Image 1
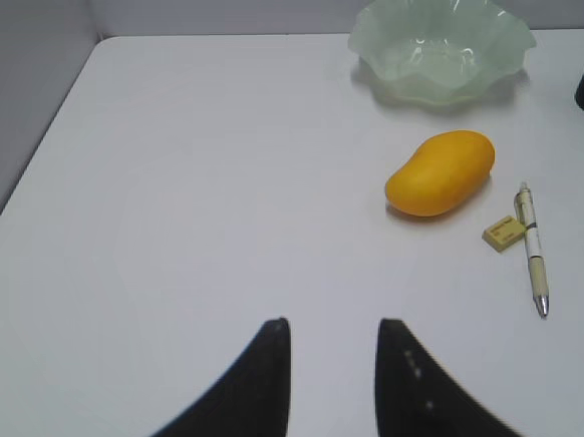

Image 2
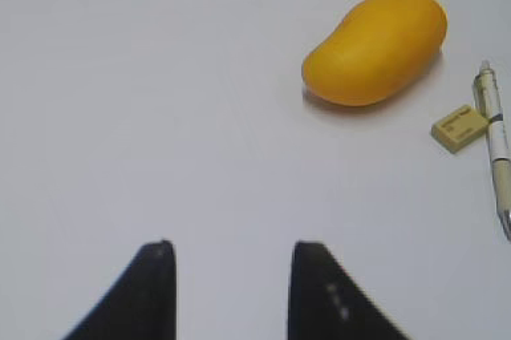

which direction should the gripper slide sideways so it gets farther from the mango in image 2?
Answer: Left
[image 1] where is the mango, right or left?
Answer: Right
